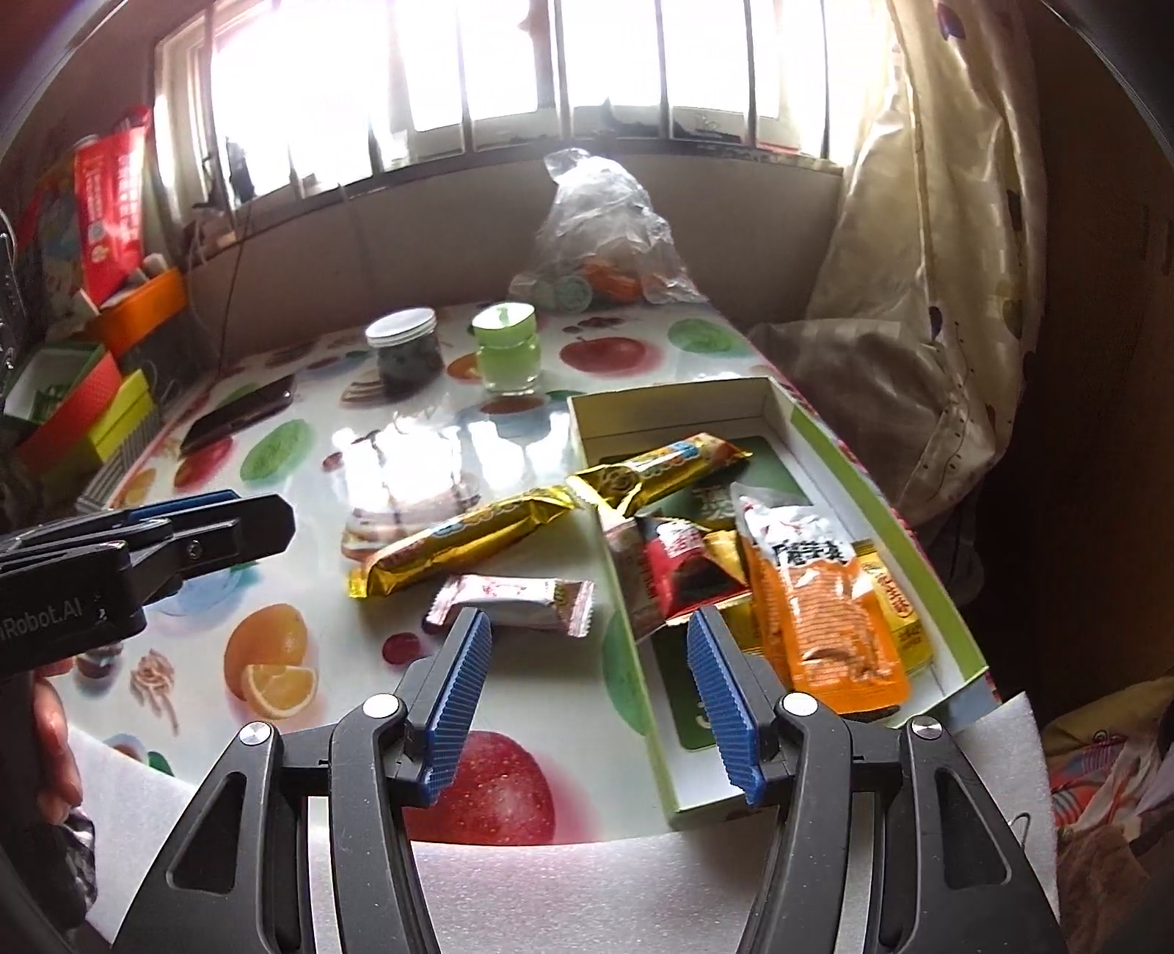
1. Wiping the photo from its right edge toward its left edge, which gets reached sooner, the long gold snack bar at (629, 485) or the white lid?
The long gold snack bar
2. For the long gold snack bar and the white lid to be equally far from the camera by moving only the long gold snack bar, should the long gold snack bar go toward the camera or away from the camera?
Away from the camera
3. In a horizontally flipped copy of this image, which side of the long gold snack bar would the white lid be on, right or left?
Right
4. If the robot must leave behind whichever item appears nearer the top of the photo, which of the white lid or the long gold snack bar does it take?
The long gold snack bar
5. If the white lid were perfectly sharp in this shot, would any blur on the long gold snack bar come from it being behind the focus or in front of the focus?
In front of the focus
